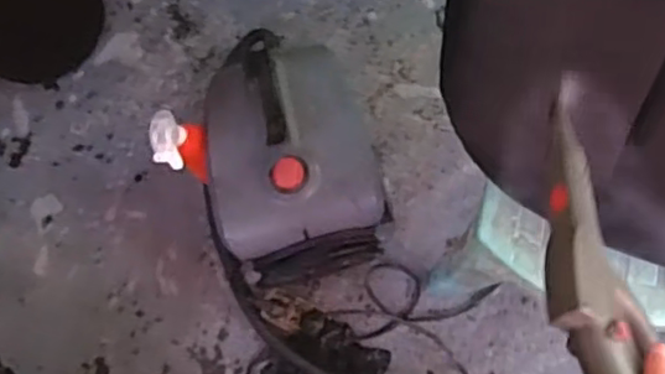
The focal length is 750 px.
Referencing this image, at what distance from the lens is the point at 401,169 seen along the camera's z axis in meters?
1.508

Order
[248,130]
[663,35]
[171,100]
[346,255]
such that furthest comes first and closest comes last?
[171,100]
[346,255]
[248,130]
[663,35]

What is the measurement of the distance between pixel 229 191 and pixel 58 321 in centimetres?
55.5

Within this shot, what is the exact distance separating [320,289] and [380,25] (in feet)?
1.846

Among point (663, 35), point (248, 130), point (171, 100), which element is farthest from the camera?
point (171, 100)

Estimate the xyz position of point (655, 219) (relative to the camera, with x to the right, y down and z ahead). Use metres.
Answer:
(0.384, 0.040, 0.863)

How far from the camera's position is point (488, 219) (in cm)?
102.5

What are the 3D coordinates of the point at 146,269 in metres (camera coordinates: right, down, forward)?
(-0.368, 0.161, 1.586)

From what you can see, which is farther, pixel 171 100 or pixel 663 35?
pixel 171 100

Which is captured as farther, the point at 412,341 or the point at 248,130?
the point at 412,341

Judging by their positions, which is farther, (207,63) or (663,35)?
(207,63)

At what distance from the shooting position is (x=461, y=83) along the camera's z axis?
2.787 ft

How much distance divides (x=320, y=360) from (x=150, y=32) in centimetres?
77.5

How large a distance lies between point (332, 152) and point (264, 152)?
0.115 metres

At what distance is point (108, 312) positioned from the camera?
5.201 ft

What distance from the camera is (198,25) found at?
1623mm

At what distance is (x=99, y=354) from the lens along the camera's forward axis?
1550 mm

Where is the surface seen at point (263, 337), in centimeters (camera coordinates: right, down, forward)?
(-12.7, 28.4, 149.4)

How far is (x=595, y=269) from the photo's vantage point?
21.22 inches

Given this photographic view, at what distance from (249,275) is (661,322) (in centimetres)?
79.0

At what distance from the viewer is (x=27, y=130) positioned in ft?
5.406

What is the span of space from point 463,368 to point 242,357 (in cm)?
42.6

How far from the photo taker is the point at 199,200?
1.559 m
